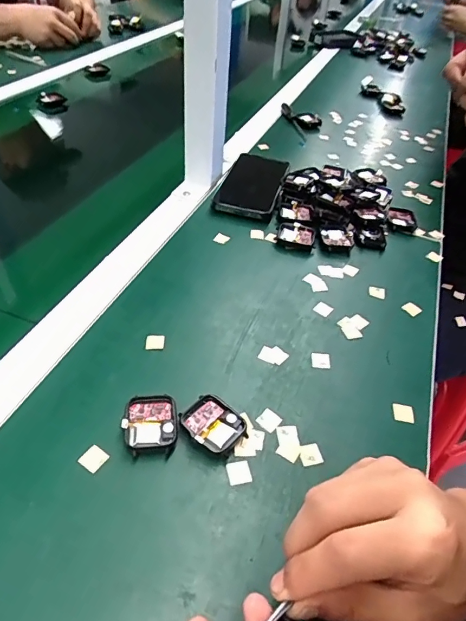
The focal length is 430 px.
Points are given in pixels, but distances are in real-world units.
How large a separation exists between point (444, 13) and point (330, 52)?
3.141 feet

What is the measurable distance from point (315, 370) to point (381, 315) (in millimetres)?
107

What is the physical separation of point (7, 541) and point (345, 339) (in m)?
0.305

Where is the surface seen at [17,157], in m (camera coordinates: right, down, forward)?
(-0.665, -0.470, 1.329)

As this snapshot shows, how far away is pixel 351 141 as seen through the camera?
2.472ft

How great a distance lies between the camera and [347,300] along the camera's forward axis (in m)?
0.441

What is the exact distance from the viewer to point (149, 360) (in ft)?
1.202

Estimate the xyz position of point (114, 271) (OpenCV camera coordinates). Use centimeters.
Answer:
(-13.2, -4.3, 47.9)

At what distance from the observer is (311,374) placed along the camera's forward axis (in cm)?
37.2

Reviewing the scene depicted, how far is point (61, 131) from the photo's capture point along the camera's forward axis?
131.7 cm

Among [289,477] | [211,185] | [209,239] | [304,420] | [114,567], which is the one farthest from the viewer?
[211,185]

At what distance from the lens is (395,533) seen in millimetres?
197

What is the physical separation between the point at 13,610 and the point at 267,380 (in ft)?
0.733

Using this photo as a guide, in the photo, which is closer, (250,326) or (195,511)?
(195,511)

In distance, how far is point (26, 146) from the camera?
1.329 meters

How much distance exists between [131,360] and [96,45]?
1.027 meters

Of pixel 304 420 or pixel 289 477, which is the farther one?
pixel 304 420

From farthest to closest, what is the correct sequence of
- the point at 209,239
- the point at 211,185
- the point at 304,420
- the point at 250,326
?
the point at 211,185, the point at 209,239, the point at 250,326, the point at 304,420

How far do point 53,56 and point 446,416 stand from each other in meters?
1.261

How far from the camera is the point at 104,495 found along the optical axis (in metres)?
0.284

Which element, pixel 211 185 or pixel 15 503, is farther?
pixel 211 185

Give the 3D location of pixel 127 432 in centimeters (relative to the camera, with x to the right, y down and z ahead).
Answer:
(-7.6, 8.7, 30.8)

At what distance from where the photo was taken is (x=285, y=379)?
1.203 feet
